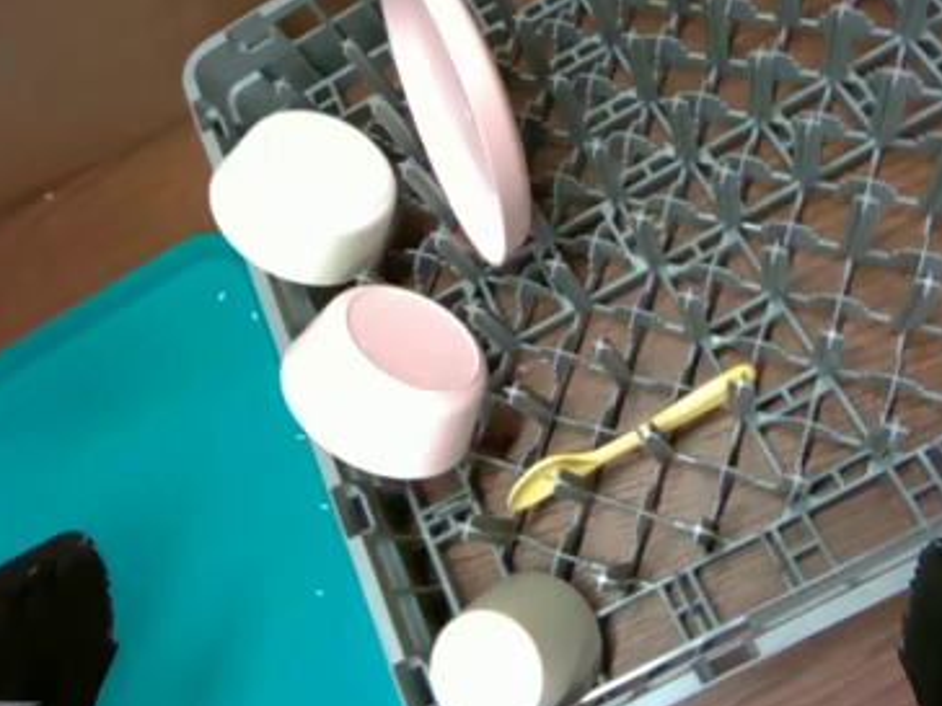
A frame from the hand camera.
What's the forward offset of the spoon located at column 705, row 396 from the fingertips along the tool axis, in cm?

32.7

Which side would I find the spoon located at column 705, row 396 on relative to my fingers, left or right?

right

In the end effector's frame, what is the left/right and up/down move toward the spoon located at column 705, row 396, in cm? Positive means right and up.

11.0, -18.7

